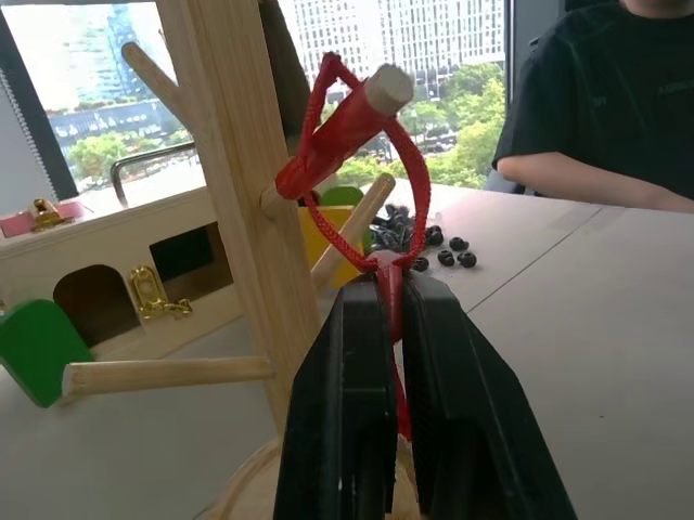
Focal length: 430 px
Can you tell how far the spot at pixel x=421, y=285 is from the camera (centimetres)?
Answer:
8.5 cm
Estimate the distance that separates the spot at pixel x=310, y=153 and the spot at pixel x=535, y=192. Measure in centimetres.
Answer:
80.0 cm
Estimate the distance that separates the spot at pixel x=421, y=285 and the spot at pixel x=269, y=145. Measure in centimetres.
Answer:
8.2 cm
